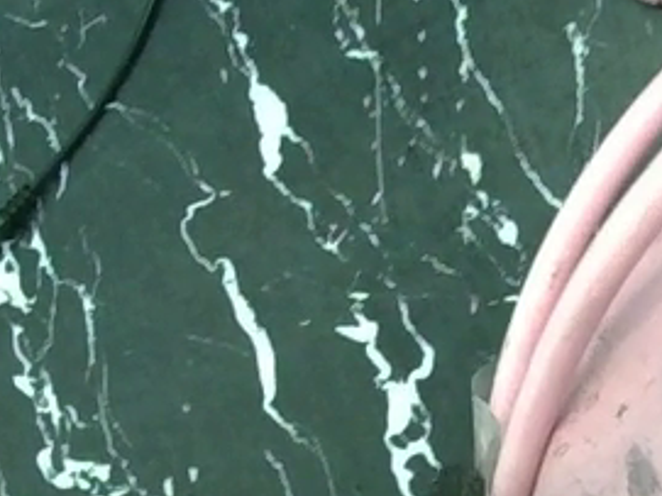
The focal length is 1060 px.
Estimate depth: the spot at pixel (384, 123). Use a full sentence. From where the picture was taken, the spot at pixel (384, 123) is about 0.324 metres away.
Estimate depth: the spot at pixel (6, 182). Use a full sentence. From where the picture was taken, the spot at pixel (6, 182) is about 0.396 metres away.
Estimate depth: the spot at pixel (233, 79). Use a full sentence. From where the picture was taken, the spot at pixel (233, 79) is about 0.349 metres away.
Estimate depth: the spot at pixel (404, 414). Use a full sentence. From where the picture was taken, the spot at pixel (404, 414) is about 0.326 metres away.
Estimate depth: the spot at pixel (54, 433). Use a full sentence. From where the picture was taken, the spot at pixel (54, 433) is about 0.394 metres away.
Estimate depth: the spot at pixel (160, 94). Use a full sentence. From where the picture was taken, the spot at pixel (160, 94) is about 0.363 metres away.
